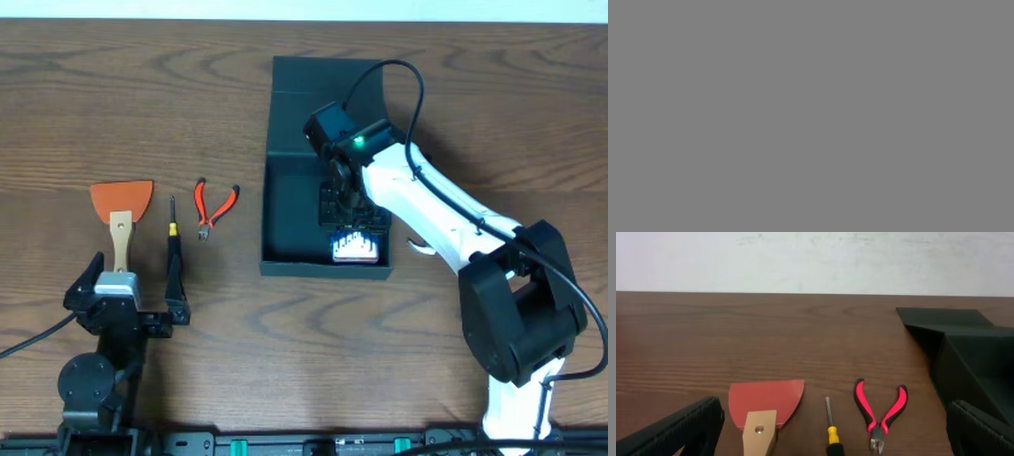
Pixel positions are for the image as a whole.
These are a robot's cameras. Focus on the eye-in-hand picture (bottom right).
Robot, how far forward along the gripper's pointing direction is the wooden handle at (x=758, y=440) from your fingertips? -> Approx. 9.6 cm.
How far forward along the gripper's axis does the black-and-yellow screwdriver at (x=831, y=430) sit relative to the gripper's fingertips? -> Approx. 11.6 cm.
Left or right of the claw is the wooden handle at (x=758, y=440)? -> Left.
